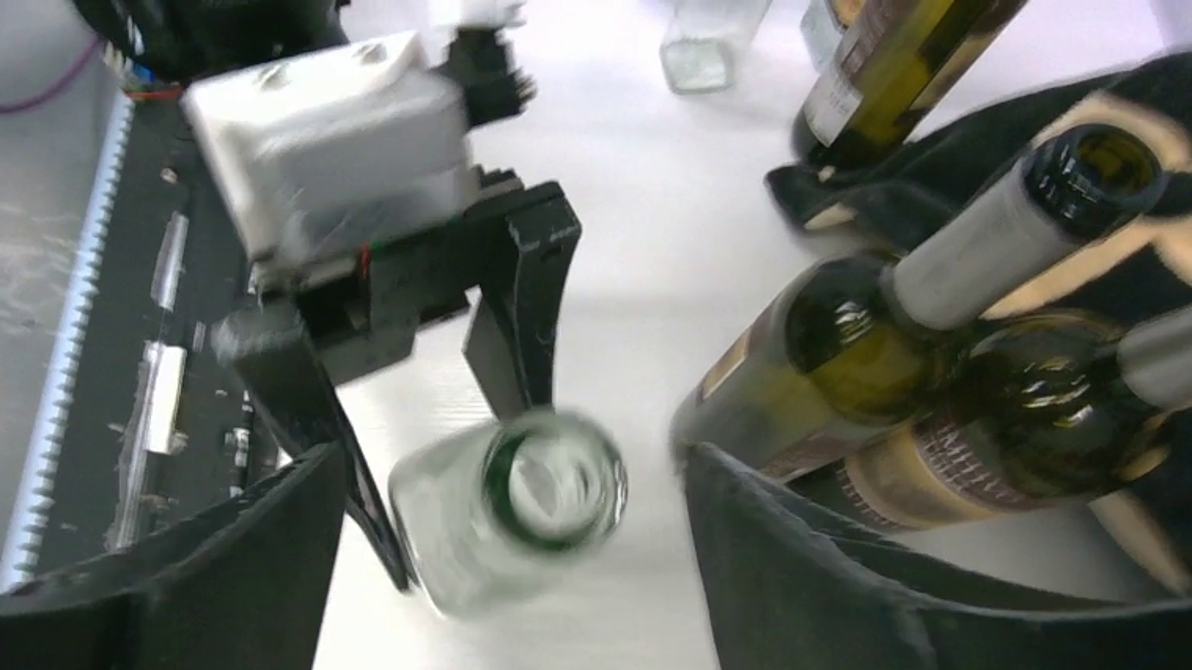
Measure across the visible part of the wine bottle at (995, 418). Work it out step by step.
Real size ≈ 7.3 cm
Edge pixels: (982, 339), (1011, 512)
Apparent size = sqrt((1011 - 982)^2 + (512 - 339)^2) = 175 px
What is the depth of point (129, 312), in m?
0.444
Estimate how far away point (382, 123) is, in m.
0.125
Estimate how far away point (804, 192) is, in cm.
49.5
